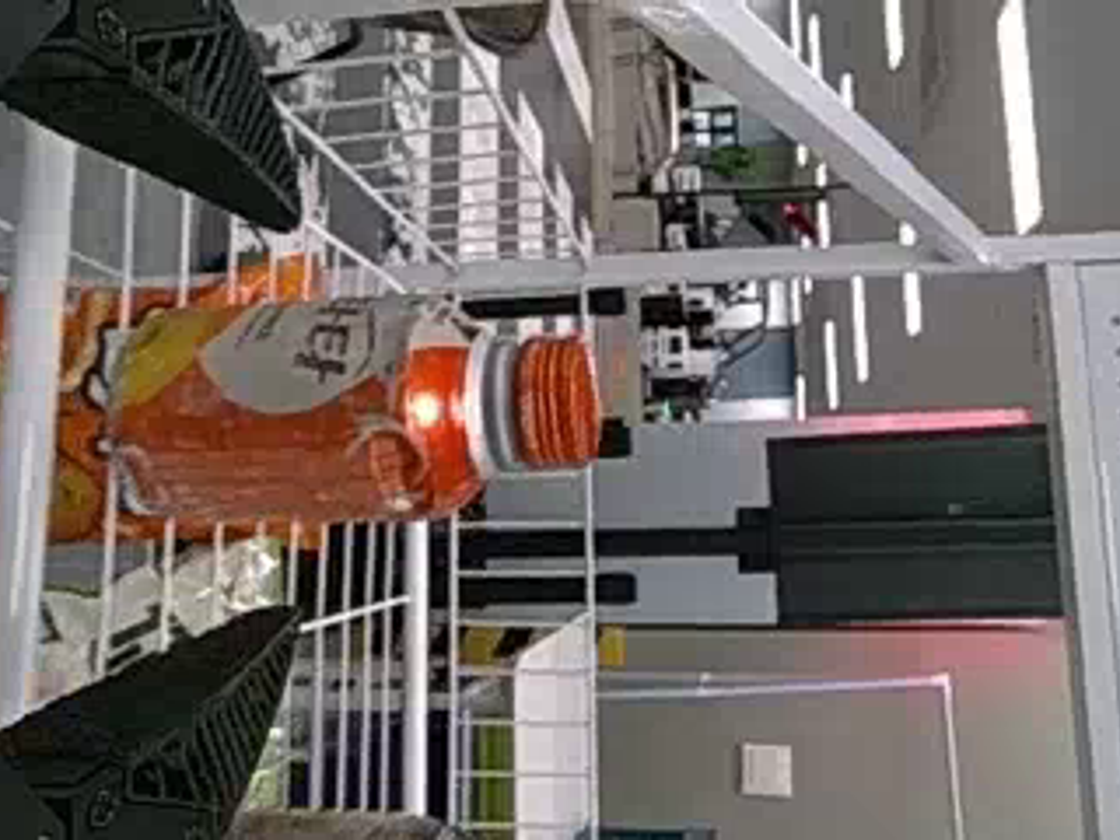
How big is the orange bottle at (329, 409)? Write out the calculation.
True size ≈ 12.9 cm
Endpoints: (113, 409), (596, 409)
Size in pixels = 596 − 113 = 483 px
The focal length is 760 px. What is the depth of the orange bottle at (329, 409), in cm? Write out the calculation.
Depth = focal length × true size ÷ size in pixels = 760 × 12.9 ÷ 483 = 20.3 cm
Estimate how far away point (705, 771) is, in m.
1.943
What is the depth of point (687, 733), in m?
1.961
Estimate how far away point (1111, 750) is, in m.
0.360
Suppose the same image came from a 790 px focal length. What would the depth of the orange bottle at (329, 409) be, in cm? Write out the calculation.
Depth = focal length × true size ÷ size in pixels = 790 × 12.9 ÷ 483 = 21.1 cm
